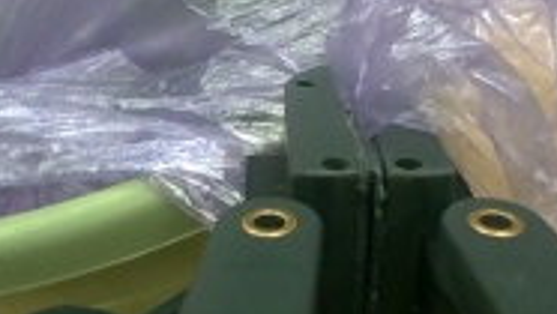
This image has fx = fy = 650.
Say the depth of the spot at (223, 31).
14.1 cm
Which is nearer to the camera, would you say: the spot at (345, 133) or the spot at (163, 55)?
The spot at (345, 133)
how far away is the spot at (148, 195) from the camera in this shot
10.0 cm
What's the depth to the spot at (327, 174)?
8.3 cm
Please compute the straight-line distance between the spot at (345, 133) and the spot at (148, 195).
3.2 cm
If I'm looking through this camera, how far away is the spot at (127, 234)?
9.9 cm
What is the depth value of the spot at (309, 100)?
10.1 cm
